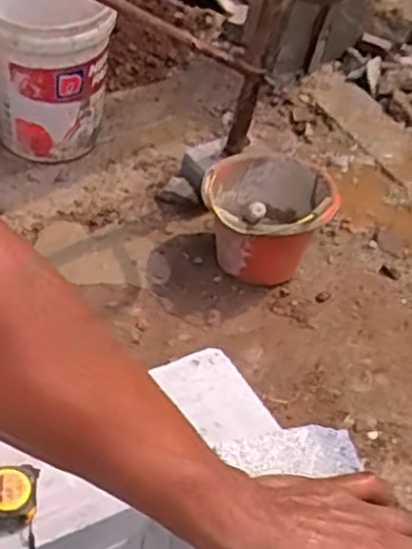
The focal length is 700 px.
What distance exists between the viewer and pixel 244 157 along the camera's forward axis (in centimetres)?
170.2

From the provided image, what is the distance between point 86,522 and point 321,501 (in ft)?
1.949

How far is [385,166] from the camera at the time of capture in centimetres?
209.6

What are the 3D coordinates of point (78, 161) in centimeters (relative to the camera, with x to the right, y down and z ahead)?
(-34.4, -30.3, 187.8)

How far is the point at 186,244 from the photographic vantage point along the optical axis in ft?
5.796

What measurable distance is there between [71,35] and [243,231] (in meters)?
0.605

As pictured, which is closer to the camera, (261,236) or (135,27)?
(261,236)

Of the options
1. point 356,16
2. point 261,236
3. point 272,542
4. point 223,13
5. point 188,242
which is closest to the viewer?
point 272,542

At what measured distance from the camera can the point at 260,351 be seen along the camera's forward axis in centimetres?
146.8

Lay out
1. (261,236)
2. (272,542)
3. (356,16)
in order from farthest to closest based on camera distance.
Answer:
(356,16)
(261,236)
(272,542)

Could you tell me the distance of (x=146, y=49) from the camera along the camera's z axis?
2306 mm

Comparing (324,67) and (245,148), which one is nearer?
(245,148)

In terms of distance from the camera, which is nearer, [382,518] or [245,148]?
[382,518]

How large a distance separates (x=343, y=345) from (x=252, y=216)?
1.155 ft

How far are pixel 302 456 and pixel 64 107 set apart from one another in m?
1.465

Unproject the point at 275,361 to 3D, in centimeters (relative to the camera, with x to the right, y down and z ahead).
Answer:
(14.3, 18.1, 145.6)

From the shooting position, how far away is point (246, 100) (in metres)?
1.723

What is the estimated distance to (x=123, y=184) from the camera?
1.878m

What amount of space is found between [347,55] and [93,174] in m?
0.998

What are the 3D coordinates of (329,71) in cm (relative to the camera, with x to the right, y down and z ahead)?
(38.3, -63.4, 231.5)

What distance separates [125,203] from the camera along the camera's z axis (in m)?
1.818

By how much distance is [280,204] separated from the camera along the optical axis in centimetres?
168.4

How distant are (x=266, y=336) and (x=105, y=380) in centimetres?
123.3
